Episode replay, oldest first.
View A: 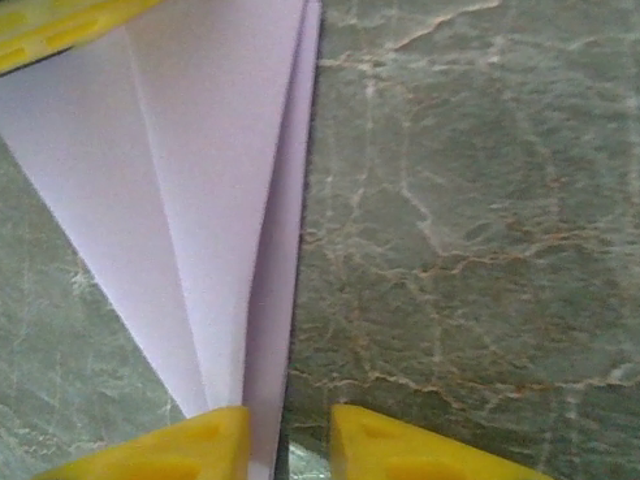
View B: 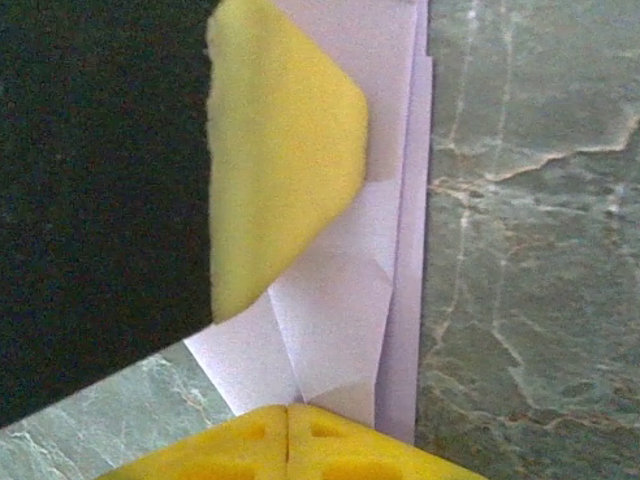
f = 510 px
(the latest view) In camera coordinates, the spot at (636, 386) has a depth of 69 mm.
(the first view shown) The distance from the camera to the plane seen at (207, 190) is 94 mm.
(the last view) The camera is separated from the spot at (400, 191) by 80 mm.
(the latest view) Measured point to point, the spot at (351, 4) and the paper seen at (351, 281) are 44 mm apart.
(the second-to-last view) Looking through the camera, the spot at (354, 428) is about 80 mm away.
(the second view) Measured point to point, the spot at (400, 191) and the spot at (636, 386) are 41 mm apart.
